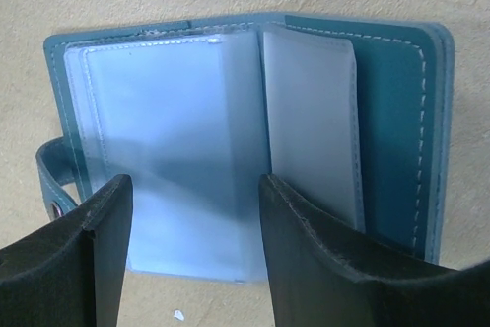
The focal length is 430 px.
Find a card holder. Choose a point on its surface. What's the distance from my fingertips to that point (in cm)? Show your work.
Where the fingertips would meet: pixel (194, 182), depth ≈ 15.0 cm
Card holder: pixel (210, 102), depth ≈ 14.7 cm
Ahead = object depth − fingertip depth = 14.7 − 15.0 = -0.3 cm
Right of the fingertips ≈ 0.5 cm
Down from the fingertips ≈ -2.8 cm
Straight-line distance = √(ahead² + right² + down²) = √((-0.3)² + 0.5² + (-2.8)²) = 2.9 cm
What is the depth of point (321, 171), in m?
0.13
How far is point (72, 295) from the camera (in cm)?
7.9
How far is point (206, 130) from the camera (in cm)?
15.1
